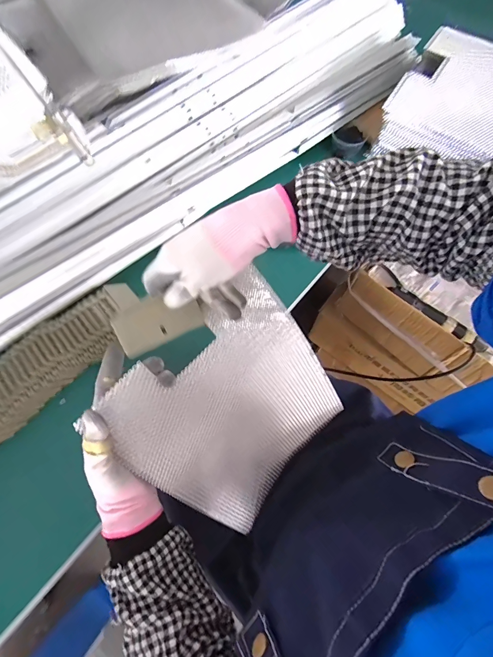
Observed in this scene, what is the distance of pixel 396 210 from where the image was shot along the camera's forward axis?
288mm

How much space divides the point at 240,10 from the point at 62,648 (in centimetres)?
176.9

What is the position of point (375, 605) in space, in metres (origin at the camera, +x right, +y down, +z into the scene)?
(0.082, 0.175, 0.209)

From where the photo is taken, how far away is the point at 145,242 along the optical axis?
543mm

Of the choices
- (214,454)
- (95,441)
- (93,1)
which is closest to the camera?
(95,441)

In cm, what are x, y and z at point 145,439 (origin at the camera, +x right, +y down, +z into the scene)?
(-11.2, 12.4, 36.9)

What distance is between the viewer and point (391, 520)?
0.802 ft

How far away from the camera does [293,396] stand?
1.626ft

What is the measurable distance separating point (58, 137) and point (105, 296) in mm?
289

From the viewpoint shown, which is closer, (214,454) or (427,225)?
(427,225)

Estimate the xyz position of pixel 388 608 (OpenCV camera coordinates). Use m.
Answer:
(0.087, 0.172, 0.203)

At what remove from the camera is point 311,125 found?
24.14 inches

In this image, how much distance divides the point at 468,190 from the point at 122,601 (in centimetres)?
50.4

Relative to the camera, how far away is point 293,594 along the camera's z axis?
0.868ft

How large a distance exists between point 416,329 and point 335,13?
62.6cm

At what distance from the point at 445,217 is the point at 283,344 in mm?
231

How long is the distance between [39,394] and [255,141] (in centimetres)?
52.6

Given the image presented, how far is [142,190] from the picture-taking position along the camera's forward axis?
0.522 m

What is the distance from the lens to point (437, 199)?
0.904 feet

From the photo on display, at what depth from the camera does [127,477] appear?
35.1 centimetres

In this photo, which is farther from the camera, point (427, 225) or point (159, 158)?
point (159, 158)

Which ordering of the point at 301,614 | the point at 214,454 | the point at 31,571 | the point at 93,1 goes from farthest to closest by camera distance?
1. the point at 31,571
2. the point at 93,1
3. the point at 214,454
4. the point at 301,614

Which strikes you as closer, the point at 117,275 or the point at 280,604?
the point at 280,604
